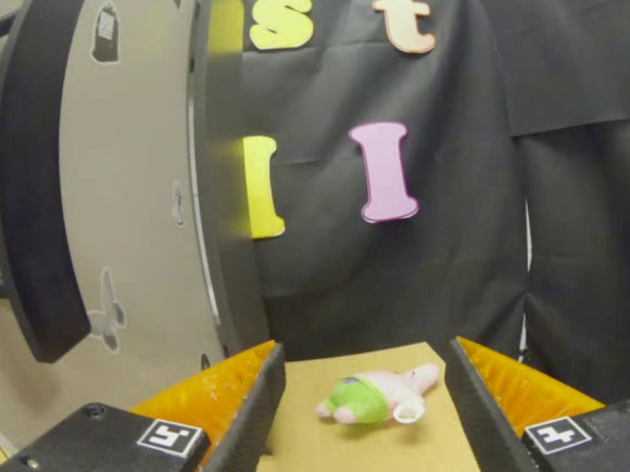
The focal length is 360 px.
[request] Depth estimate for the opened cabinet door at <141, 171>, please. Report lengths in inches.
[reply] Maybe 9.8 inches.
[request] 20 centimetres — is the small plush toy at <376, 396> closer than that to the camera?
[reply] no
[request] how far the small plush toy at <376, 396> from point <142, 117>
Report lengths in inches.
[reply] Around 22.1 inches.
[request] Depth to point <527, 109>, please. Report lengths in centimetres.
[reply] Depth: 81.7 centimetres.
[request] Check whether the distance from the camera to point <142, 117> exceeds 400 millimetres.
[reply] no
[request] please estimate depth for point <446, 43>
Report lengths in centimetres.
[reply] That's 88.7 centimetres.
